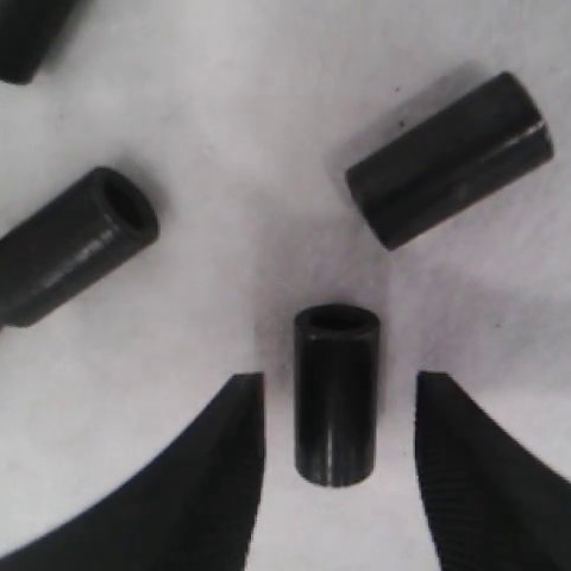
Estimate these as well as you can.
Prompt: I need the width of the small black tube-shaped sleeve. Use centimeters.
Response: 1.7

Prompt: What size is the small black tube-shaped sleeve along its longest edge in centimeters?
Response: 3.9

